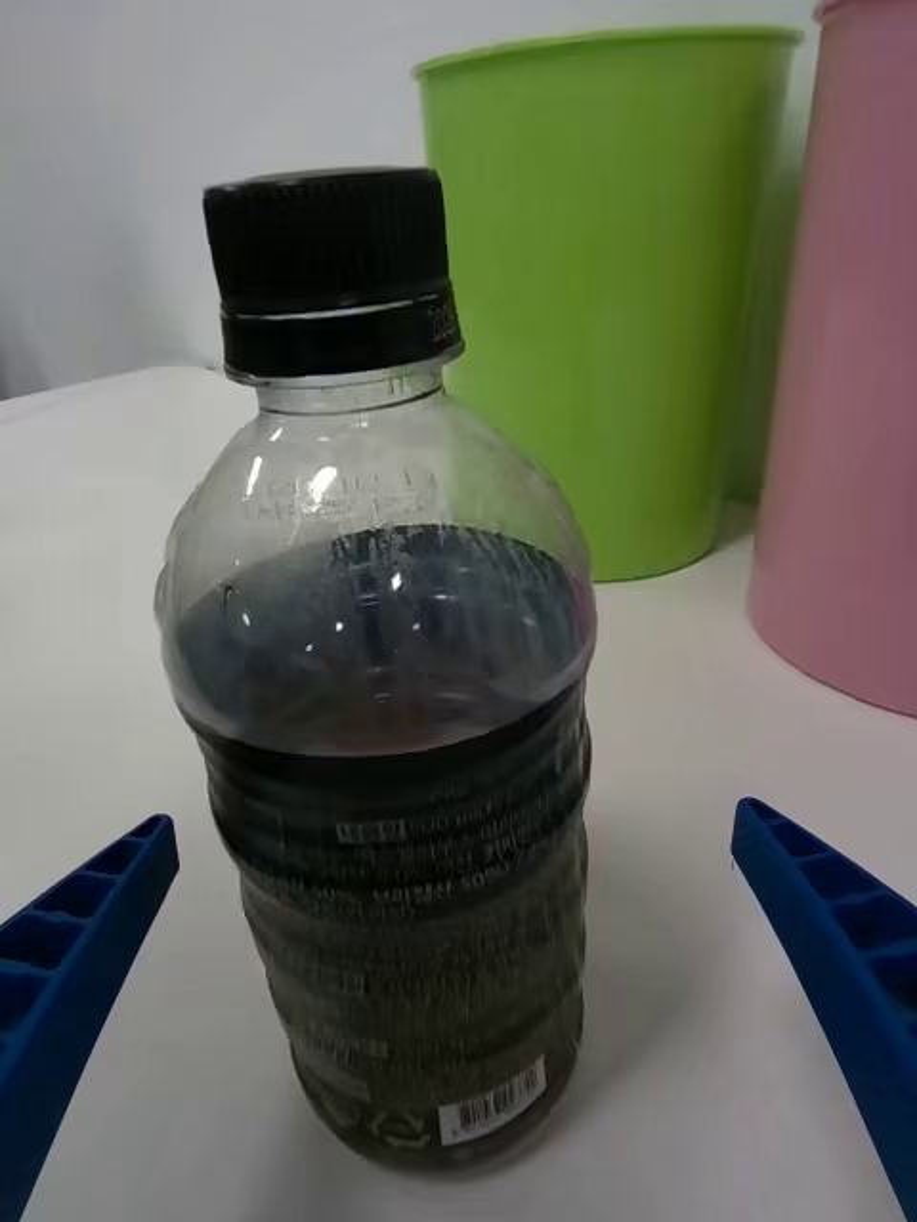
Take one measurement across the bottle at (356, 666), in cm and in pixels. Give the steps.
Physical size: about 6.2 cm
Edge pixels: (165, 666), (587, 666)
Size in pixels = 587 - 165 = 422 px
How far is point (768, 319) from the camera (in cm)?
39.3
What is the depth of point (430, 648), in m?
0.097
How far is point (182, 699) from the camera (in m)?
0.109
